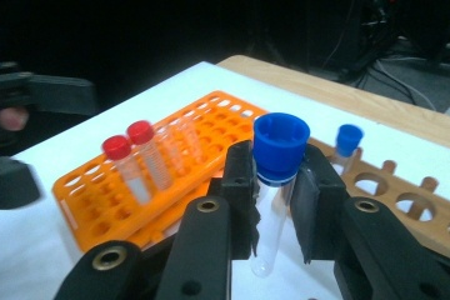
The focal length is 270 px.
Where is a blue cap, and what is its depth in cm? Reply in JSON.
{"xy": [280, 129], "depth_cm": 8.3}
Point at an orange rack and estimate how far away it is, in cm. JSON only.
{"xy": [105, 215], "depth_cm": 25.2}
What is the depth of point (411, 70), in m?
1.651
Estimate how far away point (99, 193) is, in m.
0.275
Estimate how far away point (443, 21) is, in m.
1.317
